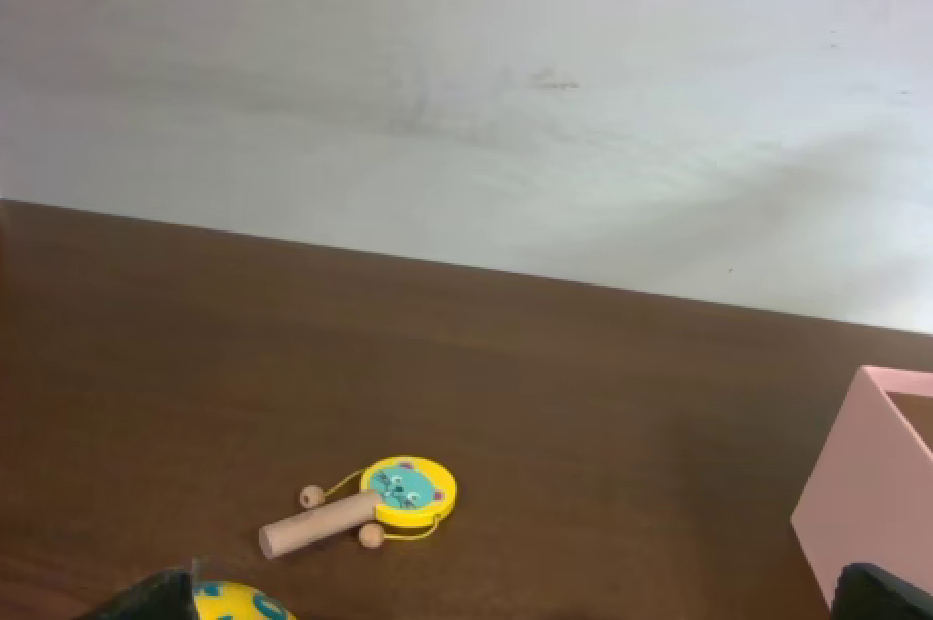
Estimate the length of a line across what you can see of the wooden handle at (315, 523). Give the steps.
Real size ~ 5.7 cm
Edge pixels: (262, 544), (378, 500)
Size in pixels = sqrt((378 - 262)**2 + (544 - 500)**2) = 124 px
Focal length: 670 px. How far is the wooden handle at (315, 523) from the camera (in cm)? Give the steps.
Depth = focal length * real size / size in pixels = 670 * 5.7 / 124 = 30.8 cm
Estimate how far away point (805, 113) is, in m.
0.535
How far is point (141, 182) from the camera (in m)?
0.613
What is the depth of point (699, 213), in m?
0.582
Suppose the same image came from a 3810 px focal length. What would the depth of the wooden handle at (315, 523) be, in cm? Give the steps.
Depth = focal length * real size / size in pixels = 3810 * 5.7 / 124 = 175.1 cm
